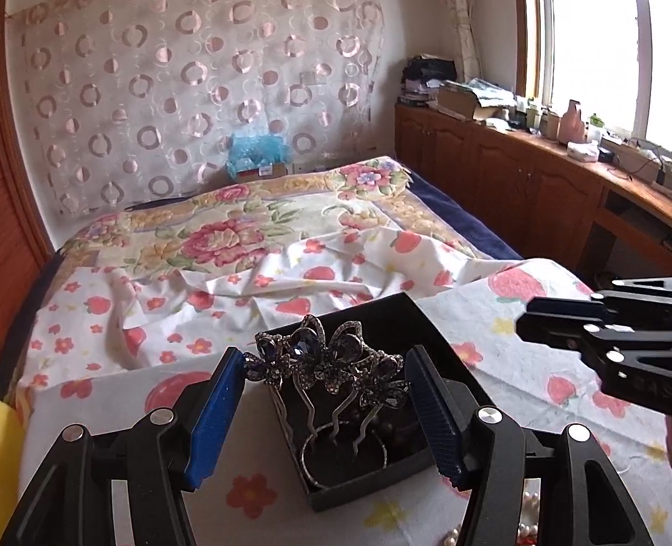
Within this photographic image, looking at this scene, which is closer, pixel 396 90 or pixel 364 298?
pixel 364 298

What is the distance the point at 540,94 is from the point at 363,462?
2.140 m

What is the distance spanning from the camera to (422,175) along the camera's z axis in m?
2.020

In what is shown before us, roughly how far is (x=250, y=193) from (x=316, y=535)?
124.0cm

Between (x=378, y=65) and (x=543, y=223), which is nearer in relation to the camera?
(x=543, y=223)

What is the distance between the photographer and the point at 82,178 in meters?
1.478

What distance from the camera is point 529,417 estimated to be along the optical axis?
0.725 feet

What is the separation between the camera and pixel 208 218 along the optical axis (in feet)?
3.675

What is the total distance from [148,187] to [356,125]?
1396 millimetres

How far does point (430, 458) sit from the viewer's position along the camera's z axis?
0.586 feet

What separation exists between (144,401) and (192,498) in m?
0.106

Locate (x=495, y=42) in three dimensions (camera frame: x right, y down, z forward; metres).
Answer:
(1.004, -1.422, 1.458)

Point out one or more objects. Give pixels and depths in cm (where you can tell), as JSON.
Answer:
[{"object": "black open box", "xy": [390, 313], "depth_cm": 26.6}, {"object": "dark jewelled butterfly hair comb", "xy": [327, 360]}, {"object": "cluttered wooden cabinet", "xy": [512, 165], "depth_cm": 131.8}]

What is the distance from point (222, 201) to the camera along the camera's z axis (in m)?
1.206

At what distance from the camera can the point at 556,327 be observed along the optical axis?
0.481ft

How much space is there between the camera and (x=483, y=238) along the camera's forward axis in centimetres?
97.4

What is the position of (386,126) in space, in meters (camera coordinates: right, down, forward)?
(0.356, -1.022, 2.093)

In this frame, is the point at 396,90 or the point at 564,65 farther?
the point at 396,90
